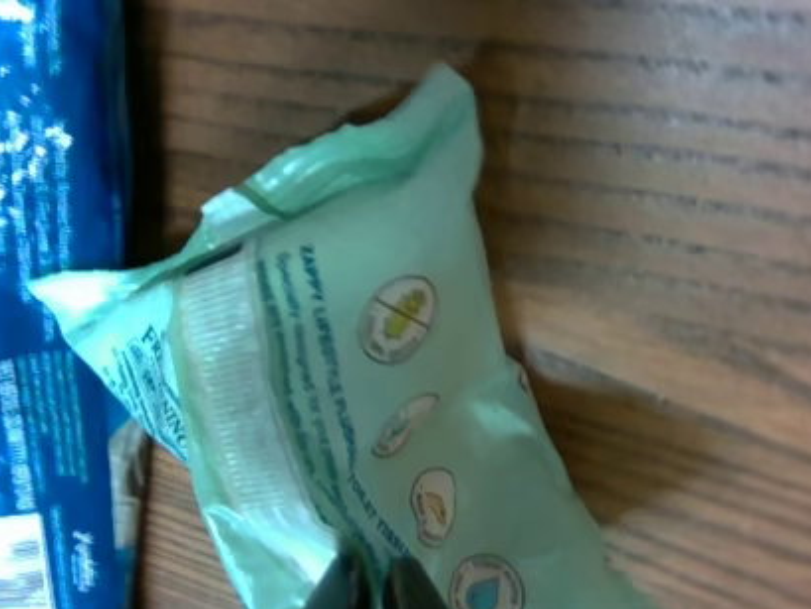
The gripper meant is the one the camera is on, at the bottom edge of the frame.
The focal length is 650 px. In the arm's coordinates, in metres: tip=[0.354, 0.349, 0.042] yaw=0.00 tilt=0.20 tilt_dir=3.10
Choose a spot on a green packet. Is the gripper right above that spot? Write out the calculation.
Green packet: pixel (296, 346)
Going straight down, the gripper lands at: (419, 428)
Gap right in the picture ~ -0.012 m
Gap up in the picture ~ 0.036 m
Picture right, in the arm's axes = (cos(yaw), sin(yaw)) = (cos(0.00), sin(0.00)) = (1.000, 0.000)
Picture up, in the arm's axes = (-sin(yaw), cos(yaw)) = (0.000, 1.000)
Move = gap right * picture right + gap up * picture up = -0.012 * (1.000, 0.000) + 0.036 * (0.000, 1.000) = (-0.012, 0.036) m
Goal = tip + move = (0.354, 0.349) + (-0.012, 0.036) = (0.342, 0.385) m
Length of the move = sqrt((-0.012)**2 + 0.036**2) = 0.038 m
Lined up (within 0.02 m)? 0.038 >= 0.02, so no
